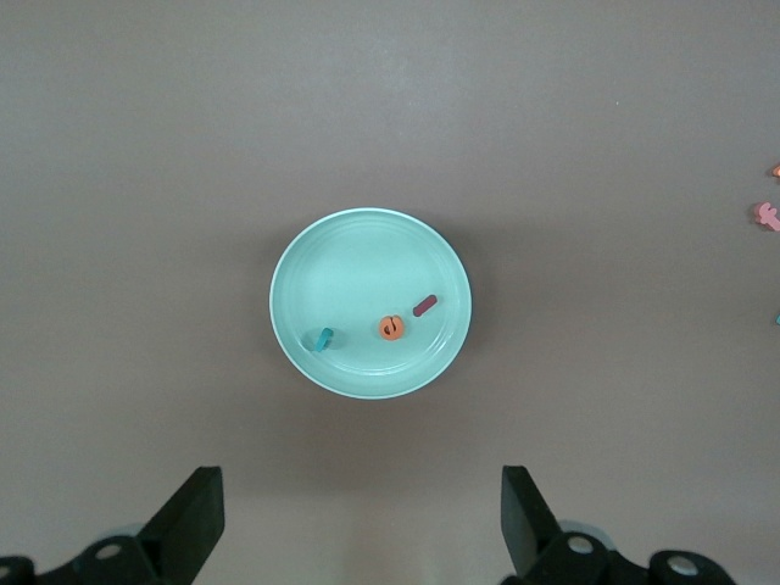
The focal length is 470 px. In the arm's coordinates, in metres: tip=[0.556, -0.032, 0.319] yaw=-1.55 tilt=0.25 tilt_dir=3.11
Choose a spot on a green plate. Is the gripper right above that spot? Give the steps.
Green plate: at (358, 267)
Where the gripper would land: (386, 253)
Offset right in the picture ≈ -0.028 m
Offset up in the picture ≈ -0.013 m
Picture right, in the arm's axes = (cos(yaw), sin(yaw)) = (cos(-1.55), sin(-1.55)) = (0.021, -1.000)
Picture up, in the arm's axes = (-sin(yaw), cos(yaw)) = (1.000, 0.021)
Move = offset right * picture right + offset up * picture up = -0.028 * (0.021, -1.000) + (-0.013) * (1.000, 0.021) = (-0.014, 0.028) m
Target = tip + move = (0.556, -0.032) + (-0.014, 0.028) = (0.542, -0.004) m
Length of the move = sqrt((-0.014)^2 + 0.028^2) = 0.031 m
Lined up (within 0.02 m)? 0.031 >= 0.02, so no
